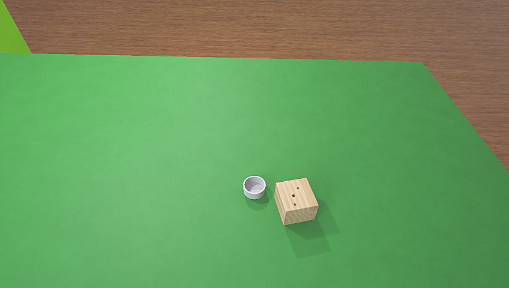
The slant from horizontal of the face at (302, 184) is 0°.
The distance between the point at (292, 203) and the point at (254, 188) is 10.3 cm.
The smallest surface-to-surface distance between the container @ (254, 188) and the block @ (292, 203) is 2.1 cm.
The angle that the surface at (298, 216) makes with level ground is 90°.
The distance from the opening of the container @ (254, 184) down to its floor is 1.6 cm.
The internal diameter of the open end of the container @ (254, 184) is 4.0 cm.
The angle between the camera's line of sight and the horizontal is 45°.
